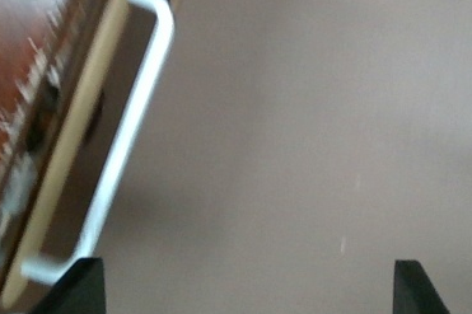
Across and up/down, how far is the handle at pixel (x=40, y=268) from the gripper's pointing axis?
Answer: Left: 11.9 centimeters, down: 3.7 centimeters
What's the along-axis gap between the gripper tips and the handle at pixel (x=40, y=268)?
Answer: 9.5 centimeters
